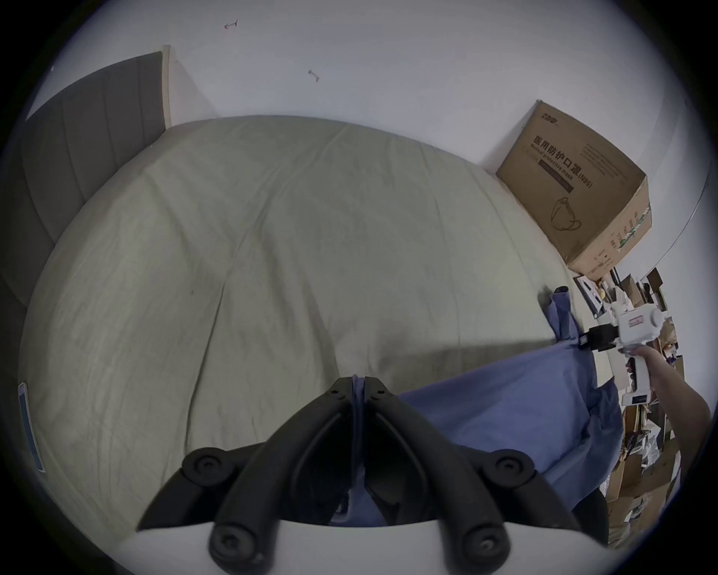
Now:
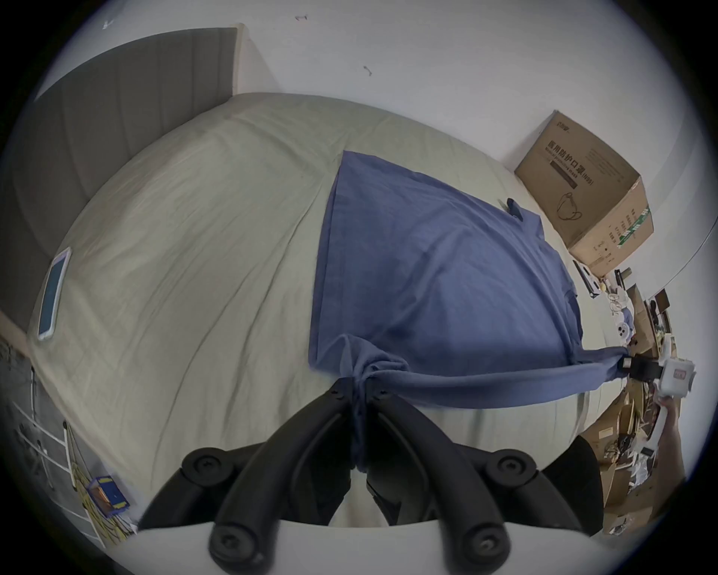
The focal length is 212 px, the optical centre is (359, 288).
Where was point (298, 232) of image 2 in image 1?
[193, 419]
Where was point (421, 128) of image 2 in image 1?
[384, 140]
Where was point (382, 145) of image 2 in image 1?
[326, 182]
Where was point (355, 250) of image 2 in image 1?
hidden
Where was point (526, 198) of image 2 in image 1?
[515, 207]
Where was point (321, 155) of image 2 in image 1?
[227, 231]
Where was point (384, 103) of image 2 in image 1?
[337, 114]
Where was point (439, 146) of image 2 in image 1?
[408, 163]
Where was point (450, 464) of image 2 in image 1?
on the gripper
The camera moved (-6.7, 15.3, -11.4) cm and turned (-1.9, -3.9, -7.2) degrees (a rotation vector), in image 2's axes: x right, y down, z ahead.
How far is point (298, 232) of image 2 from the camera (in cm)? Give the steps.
Match in image 1: (193, 419)
Lens distortion: too large to triangulate
Depth ≈ 24.3 cm
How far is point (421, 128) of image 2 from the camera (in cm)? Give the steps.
Match in image 1: (384, 140)
Lens distortion: too large to triangulate
Depth ≈ 66.8 cm
